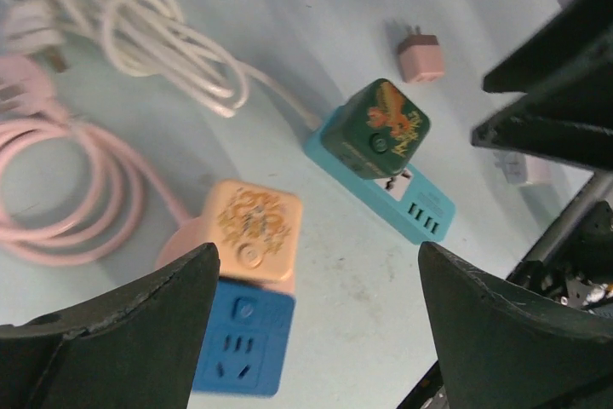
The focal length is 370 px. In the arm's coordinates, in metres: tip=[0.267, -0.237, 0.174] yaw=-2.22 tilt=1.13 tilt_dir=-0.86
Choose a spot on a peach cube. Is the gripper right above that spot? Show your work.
Peach cube: at (254, 228)
Spot straight below the gripper: (267, 258)
Gap right in the picture ≈ -0.008 m
Gap up in the picture ≈ 0.018 m
Picture right, in the arm's axes = (cos(yaw), sin(yaw)) = (cos(-2.22), sin(-2.22)) = (-0.605, -0.797)
Picture up, in the arm's axes = (-sin(yaw), cos(yaw)) = (0.797, -0.605)
Move = gap right * picture right + gap up * picture up = -0.008 * (-0.605, -0.797) + 0.018 * (0.797, -0.605) = (0.019, -0.005) m
Goal = tip + move = (0.267, -0.237) + (0.019, -0.005) = (0.286, -0.242) m
Distance to move = sqrt(0.019^2 + (-0.005)^2) = 0.01965 m
Lined up (within 0.02 m)? 0.01965 < 0.02, so yes
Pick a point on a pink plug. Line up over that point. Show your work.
Pink plug: at (19, 75)
Spot straight below the gripper: (267, 258)
Gap right in the picture ≈ -0.148 m
Gap up in the picture ≈ 0.112 m
Picture right, in the arm's axes = (cos(yaw), sin(yaw)) = (cos(-2.22), sin(-2.22)) = (-0.605, -0.797)
Picture up, in the arm's axes = (-sin(yaw), cos(yaw)) = (0.797, -0.605)
Move = gap right * picture right + gap up * picture up = -0.148 * (-0.605, -0.797) + 0.112 * (0.797, -0.605) = (0.179, 0.050) m
Goal = tip + move = (0.267, -0.237) + (0.179, 0.050) = (0.446, -0.187) m
Distance to move = sqrt(0.179^2 + 0.050^2) = 0.186 m
Lined up before the move (within 0.02 m)? 0.186 >= 0.02, so no
